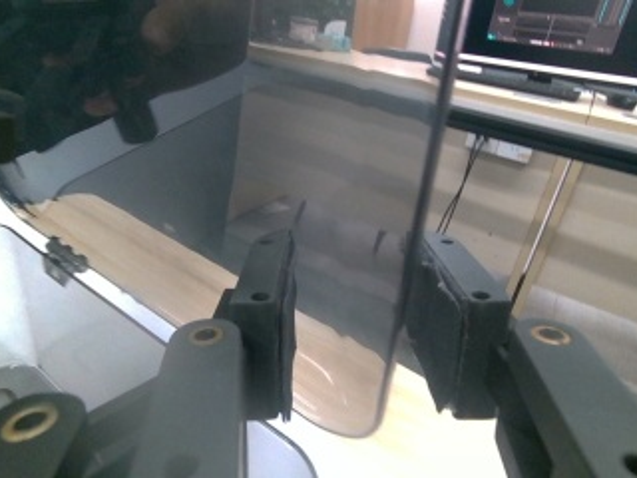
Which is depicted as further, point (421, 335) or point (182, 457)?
point (421, 335)

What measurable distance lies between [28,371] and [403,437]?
9.17 inches

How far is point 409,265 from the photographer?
8.8 centimetres

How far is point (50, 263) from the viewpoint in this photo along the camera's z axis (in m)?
0.204

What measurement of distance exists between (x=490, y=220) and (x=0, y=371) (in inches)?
48.27

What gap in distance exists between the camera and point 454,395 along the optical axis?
7.7cm

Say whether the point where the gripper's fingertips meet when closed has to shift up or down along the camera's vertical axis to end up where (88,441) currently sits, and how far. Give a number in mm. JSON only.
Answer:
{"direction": "down", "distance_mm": 19}

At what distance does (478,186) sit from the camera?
1237mm

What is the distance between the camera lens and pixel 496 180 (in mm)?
1206

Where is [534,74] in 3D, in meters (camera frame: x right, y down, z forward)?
(0.695, -0.528, 1.386)

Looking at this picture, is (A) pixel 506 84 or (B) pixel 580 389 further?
(A) pixel 506 84

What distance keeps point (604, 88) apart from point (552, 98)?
0.220 m

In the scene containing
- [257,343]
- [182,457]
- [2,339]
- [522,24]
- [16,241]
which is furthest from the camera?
[522,24]

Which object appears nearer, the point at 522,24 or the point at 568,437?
the point at 568,437

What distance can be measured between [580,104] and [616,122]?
15.8 centimetres

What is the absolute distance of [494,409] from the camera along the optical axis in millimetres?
77

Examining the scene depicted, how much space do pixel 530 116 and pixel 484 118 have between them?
121 millimetres

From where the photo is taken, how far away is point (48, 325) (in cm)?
23.5

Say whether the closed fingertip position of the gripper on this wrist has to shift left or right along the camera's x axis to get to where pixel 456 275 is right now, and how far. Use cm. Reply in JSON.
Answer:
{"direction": "right", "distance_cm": 1.8}

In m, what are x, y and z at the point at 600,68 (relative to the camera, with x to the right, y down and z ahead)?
(0.835, -0.505, 1.275)

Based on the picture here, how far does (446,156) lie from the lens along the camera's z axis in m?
1.254

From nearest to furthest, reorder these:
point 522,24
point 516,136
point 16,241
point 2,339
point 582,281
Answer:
point 16,241 < point 2,339 < point 516,136 < point 582,281 < point 522,24

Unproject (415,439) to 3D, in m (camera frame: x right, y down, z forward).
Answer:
(0.059, 0.122, 0.264)

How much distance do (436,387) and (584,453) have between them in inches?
1.47

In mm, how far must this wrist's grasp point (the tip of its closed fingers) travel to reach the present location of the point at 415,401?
219

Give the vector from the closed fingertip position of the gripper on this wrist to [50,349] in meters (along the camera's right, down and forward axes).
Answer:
(-0.163, 0.058, 0.135)

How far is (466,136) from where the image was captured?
3.957 feet
